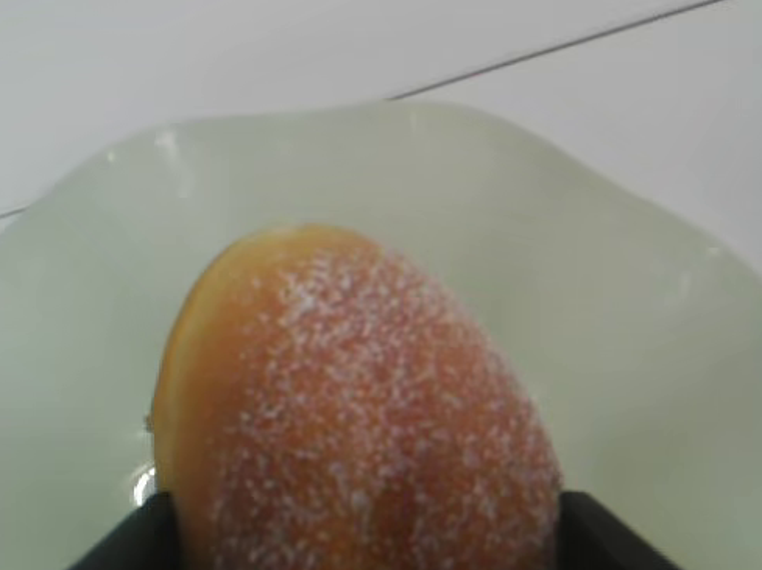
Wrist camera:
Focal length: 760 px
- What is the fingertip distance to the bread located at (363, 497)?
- 1.0 in
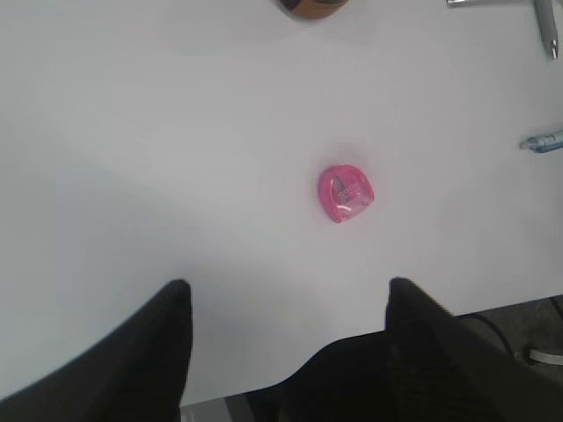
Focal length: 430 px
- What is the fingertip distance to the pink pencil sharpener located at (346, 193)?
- 8.1 in
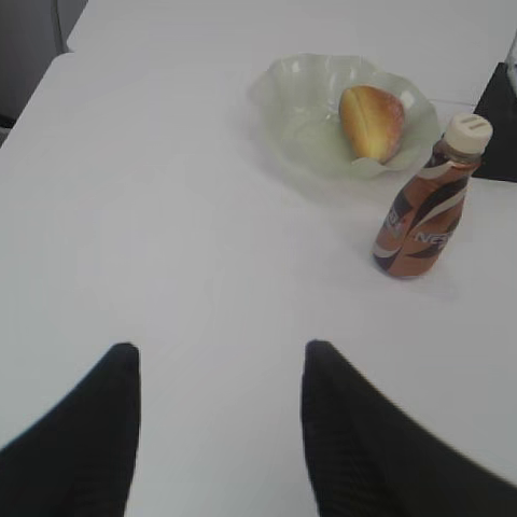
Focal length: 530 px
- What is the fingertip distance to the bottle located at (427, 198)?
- 14.7 in
